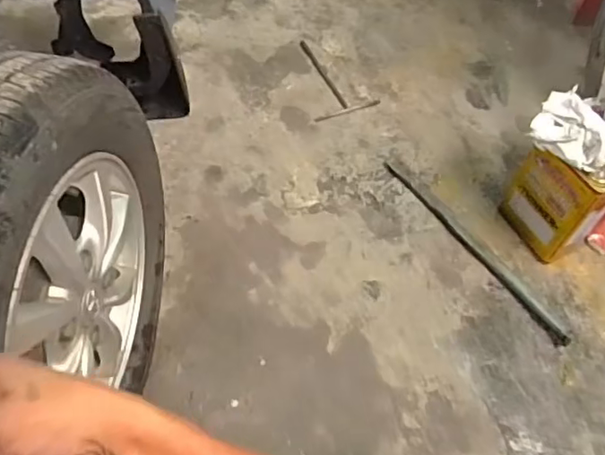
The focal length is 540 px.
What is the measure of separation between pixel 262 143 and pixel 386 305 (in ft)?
1.725

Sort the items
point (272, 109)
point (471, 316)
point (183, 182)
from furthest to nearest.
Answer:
point (272, 109), point (183, 182), point (471, 316)

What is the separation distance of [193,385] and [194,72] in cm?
89.0

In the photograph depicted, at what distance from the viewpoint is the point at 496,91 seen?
146.5cm

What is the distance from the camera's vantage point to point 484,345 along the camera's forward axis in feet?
3.494

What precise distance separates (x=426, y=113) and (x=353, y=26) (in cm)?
40.8

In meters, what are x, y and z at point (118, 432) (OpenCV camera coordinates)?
(-0.122, 0.136, 0.382)

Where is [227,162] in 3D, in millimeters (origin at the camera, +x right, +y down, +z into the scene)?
(-181, -160, 1312)

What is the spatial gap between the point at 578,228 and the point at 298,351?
24.15 inches

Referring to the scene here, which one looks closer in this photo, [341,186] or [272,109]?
[341,186]

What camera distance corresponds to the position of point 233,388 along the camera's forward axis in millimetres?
997

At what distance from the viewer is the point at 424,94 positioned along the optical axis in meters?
1.468

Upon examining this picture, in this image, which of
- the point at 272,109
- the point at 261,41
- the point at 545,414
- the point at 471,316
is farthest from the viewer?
the point at 261,41

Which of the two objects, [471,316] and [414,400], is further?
[471,316]

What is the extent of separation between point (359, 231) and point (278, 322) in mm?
280

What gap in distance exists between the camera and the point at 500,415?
38.49 inches

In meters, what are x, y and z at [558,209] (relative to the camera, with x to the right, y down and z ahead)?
(0.522, -0.037, 1.054)

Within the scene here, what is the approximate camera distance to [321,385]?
1007 millimetres

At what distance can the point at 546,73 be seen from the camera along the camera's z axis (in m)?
1.451

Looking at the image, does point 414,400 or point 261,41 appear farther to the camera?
point 261,41

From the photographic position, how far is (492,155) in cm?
134.6

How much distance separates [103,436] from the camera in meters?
0.378

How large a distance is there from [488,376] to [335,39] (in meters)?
1.043
